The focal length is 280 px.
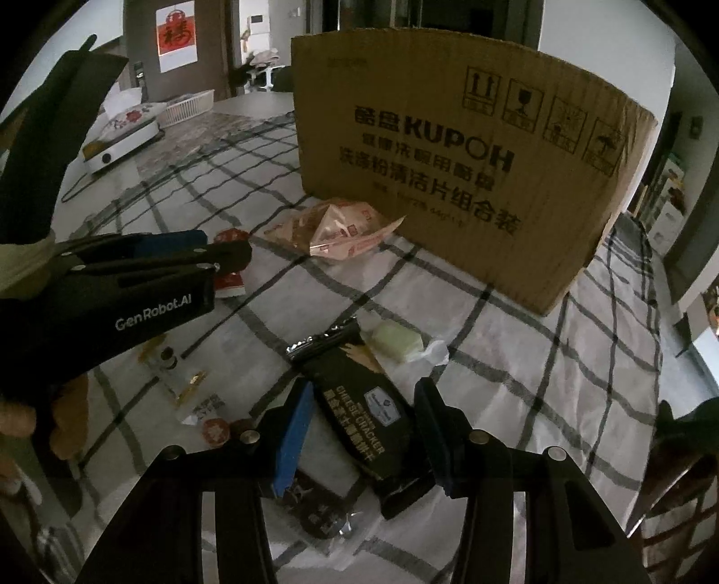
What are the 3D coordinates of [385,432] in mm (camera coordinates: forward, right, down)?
(109, 9, 52)

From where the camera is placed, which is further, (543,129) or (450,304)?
(450,304)

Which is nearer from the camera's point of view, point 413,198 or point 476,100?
point 476,100

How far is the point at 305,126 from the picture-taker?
0.176 metres

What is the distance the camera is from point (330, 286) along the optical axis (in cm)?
16.9

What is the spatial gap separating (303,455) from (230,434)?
34 mm

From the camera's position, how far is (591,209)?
0.093 metres

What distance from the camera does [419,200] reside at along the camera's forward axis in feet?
0.540

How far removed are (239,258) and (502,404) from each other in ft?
0.537

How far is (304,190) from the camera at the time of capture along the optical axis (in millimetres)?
241

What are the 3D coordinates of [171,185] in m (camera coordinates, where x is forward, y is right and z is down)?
(0.273, -0.253, -0.164)

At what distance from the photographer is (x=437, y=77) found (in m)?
0.098

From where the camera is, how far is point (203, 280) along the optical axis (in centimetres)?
8.7

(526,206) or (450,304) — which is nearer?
(526,206)

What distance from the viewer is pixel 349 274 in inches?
6.95

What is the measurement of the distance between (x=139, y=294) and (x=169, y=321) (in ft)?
0.048

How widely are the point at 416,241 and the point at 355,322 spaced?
8.1 cm
